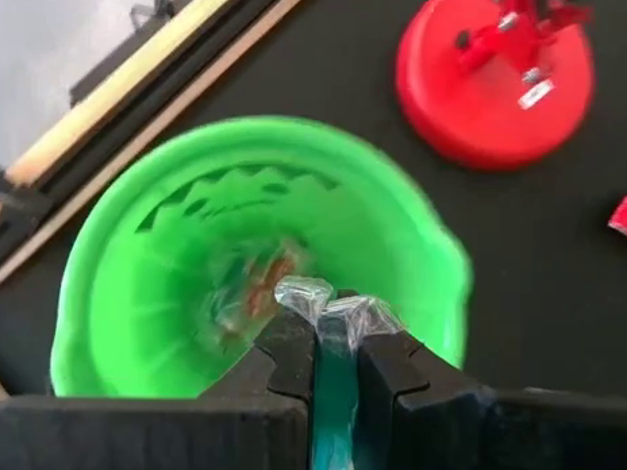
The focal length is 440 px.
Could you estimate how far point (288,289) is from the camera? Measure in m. 0.101 meters.
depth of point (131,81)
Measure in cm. 29.3 centimeters.
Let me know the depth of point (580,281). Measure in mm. 352 millimeters.
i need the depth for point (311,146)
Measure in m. 0.192 meters.
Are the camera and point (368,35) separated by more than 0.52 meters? No.
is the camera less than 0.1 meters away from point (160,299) No.
